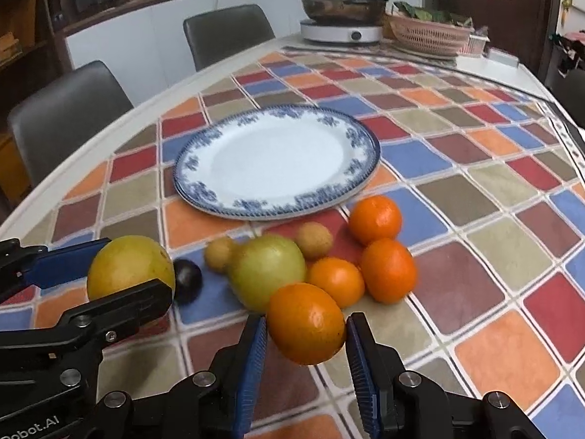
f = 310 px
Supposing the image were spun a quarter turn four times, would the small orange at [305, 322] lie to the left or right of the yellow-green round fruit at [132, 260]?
Right

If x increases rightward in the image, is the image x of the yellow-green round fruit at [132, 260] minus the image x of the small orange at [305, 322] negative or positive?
Negative

